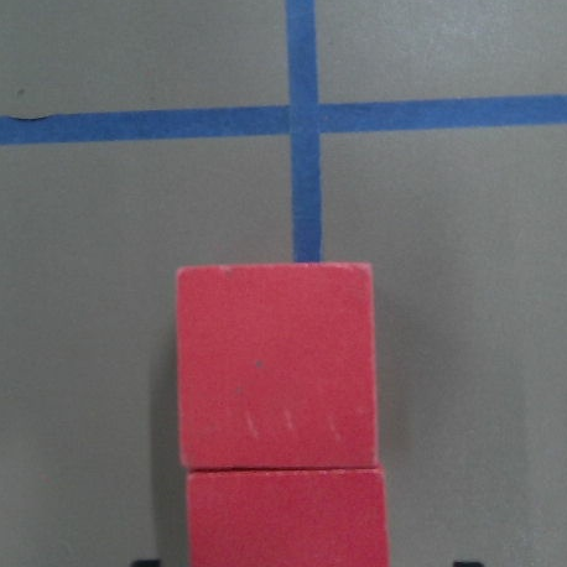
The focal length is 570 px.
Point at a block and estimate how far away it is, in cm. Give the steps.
Position in the image: (276, 338)
Endpoints: (274, 265), (278, 467)
Span in pixels = sqrt((278 - 274)^2 + (467 - 265)^2) = 202 px
True span: about 5.1 cm
Distance = focal length * true span / span in pixels = 570 * 5.1 / 202 = 14.4 cm
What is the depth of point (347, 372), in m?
0.144
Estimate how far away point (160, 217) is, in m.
0.198
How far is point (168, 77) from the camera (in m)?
0.200
